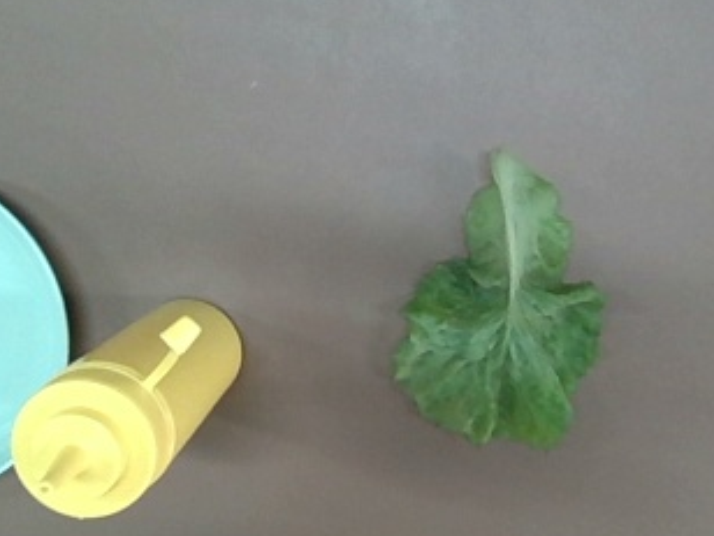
### More than 3.5 cm wide: is that true of the yellow squeeze bottle?
A: Yes B: No
A

### More than 20 cm wide: is that true of the green lettuce leaf?
A: No B: Yes
A

### i need the depth for the yellow squeeze bottle
A: 54.8 cm B: 36.4 cm C: 82.6 cm
B

